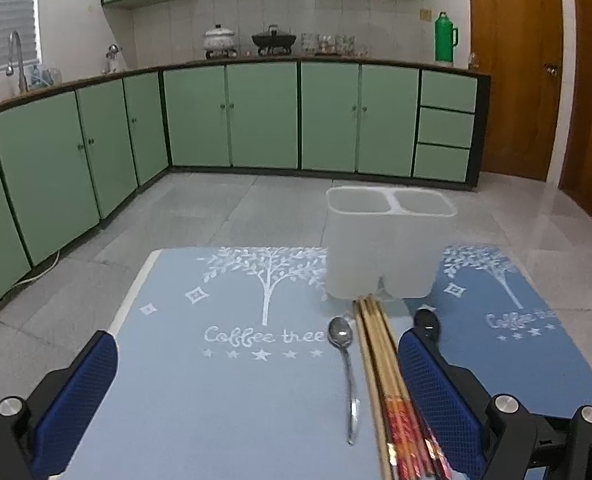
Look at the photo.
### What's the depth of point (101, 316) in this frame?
From where the picture was taken, point (101, 316) is about 106.4 cm away.

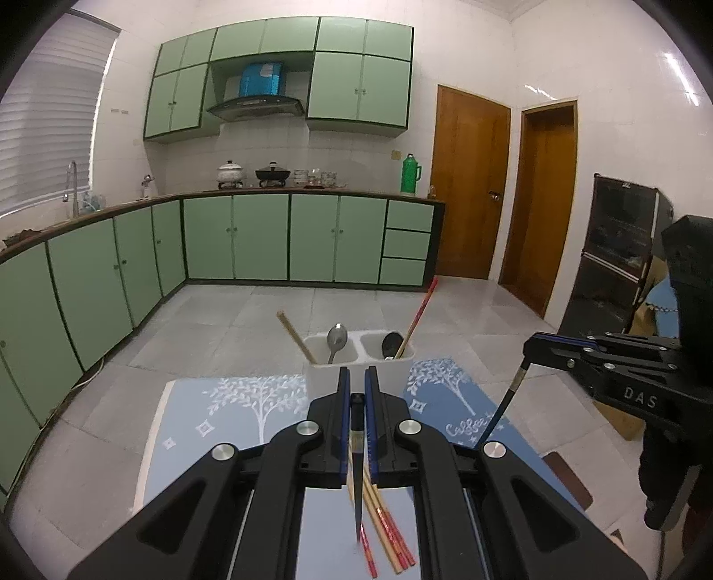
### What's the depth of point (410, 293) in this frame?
From where the picture was taken, point (410, 293) is about 224.2 cm away.

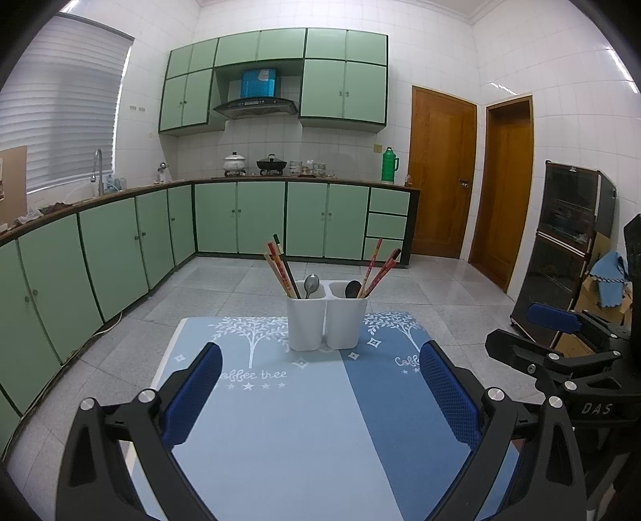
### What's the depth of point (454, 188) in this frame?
From where the picture was taken, point (454, 188) is about 245.4 cm away.

